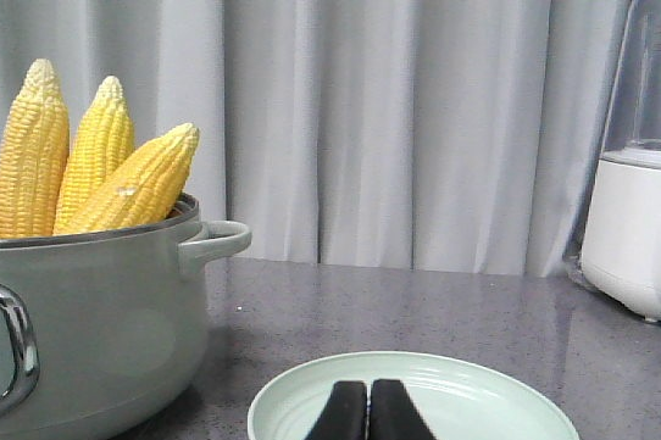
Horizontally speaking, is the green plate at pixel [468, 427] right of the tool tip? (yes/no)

yes

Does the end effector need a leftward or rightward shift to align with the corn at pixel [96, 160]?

left

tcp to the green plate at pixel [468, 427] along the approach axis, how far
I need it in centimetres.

24cm

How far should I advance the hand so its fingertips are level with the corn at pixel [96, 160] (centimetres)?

35cm

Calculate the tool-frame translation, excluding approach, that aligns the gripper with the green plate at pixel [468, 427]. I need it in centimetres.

right 7cm / down 17cm

